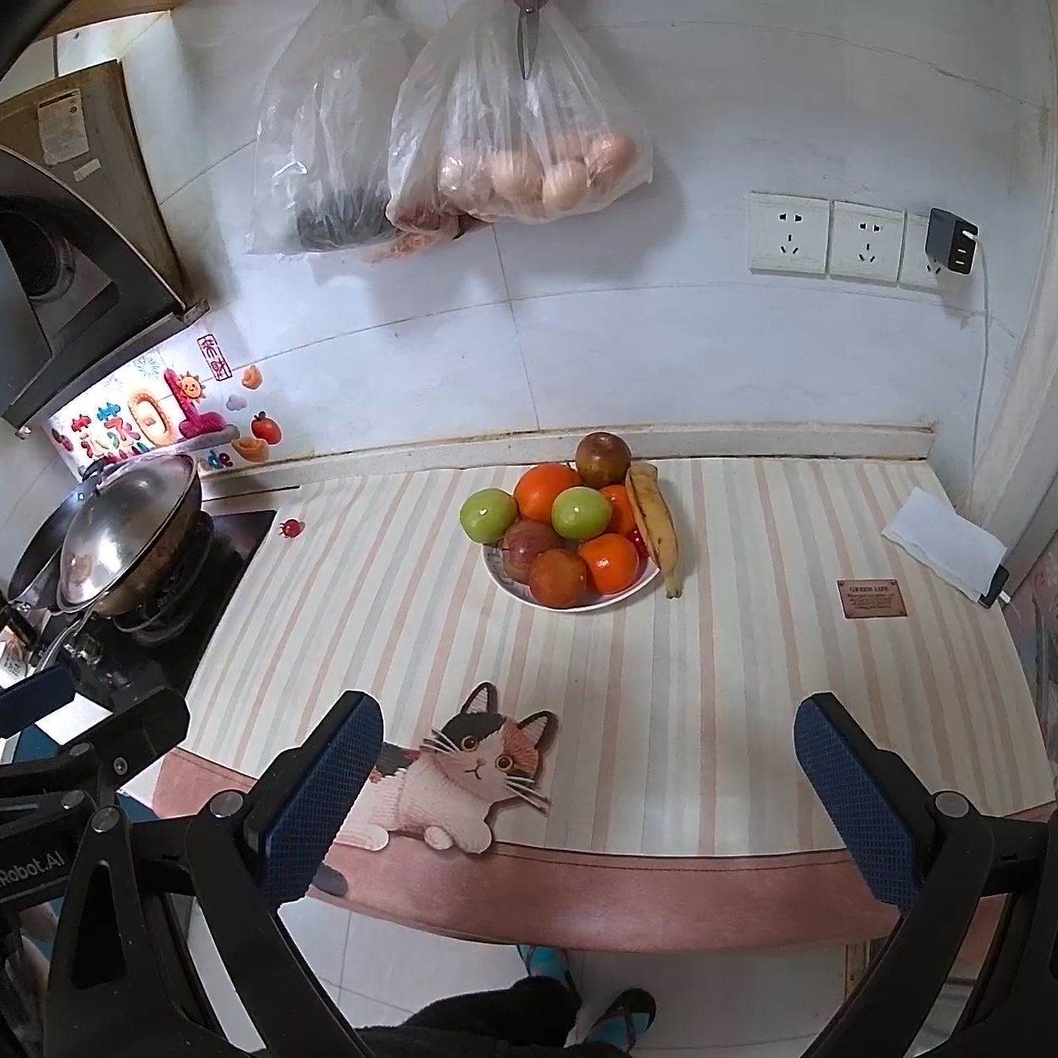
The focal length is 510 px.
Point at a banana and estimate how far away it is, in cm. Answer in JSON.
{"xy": [656, 513], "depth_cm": 46.1}
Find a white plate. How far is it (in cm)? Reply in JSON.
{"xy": [619, 599], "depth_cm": 47.2}
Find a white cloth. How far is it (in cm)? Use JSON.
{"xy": [944, 542], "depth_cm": 47.7}
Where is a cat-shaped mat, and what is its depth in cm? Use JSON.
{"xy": [461, 774], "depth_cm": 40.7}
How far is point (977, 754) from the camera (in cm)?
33.4
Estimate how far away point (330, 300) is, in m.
0.508
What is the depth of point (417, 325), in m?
0.540
